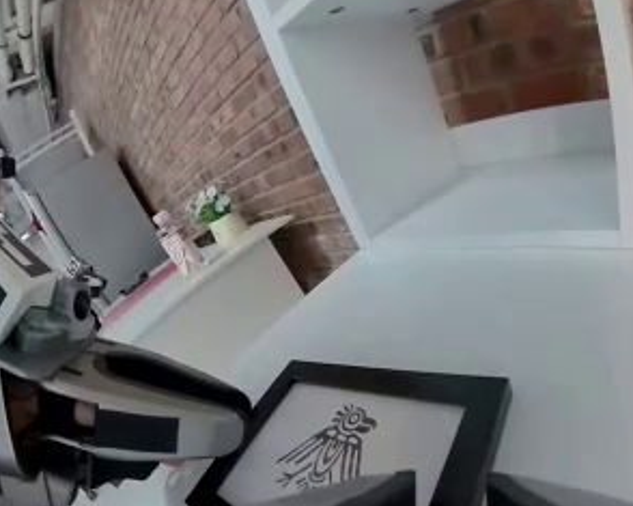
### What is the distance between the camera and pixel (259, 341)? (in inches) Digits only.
12.7

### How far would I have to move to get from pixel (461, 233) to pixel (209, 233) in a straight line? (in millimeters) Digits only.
1338

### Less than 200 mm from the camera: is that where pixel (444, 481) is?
yes

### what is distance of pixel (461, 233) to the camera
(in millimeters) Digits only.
273

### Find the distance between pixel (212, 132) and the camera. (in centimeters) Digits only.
117.7

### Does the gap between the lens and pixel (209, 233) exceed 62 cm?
yes

